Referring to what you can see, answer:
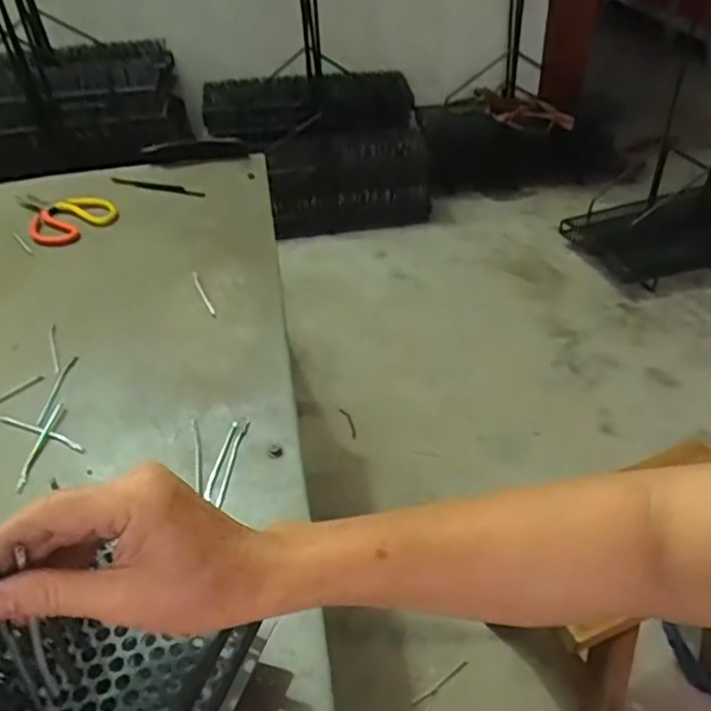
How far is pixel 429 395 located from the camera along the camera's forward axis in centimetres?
142.5

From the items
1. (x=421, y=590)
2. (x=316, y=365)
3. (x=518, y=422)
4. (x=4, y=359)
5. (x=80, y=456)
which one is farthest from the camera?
(x=316, y=365)

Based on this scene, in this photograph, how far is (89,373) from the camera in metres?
0.683

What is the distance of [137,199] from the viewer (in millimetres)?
1024

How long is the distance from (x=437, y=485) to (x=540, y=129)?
123.1 centimetres

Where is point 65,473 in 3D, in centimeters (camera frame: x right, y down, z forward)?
(-25.9, 10.6, 58.2)

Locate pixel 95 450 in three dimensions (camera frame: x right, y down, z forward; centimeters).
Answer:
(-24.0, 8.8, 60.1)

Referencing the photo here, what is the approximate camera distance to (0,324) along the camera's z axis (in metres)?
0.753

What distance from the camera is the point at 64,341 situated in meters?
0.720

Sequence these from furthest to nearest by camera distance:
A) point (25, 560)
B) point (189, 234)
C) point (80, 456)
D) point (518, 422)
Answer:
point (518, 422) → point (189, 234) → point (80, 456) → point (25, 560)

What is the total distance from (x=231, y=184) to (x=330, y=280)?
99.6 centimetres

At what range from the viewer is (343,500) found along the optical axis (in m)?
1.265

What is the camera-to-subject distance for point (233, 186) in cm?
102.4

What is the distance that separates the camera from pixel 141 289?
784 mm

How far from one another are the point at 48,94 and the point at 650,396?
168.4 centimetres

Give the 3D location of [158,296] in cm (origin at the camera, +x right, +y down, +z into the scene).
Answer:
(-23.2, -7.0, 77.5)

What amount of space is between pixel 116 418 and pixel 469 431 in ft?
2.829

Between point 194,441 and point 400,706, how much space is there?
1.924 ft

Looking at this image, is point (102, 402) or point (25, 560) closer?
point (25, 560)

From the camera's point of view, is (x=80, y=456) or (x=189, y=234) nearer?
(x=80, y=456)

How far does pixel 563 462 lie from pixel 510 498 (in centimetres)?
103.2

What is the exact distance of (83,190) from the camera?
1.049m

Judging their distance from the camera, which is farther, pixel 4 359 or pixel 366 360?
pixel 366 360
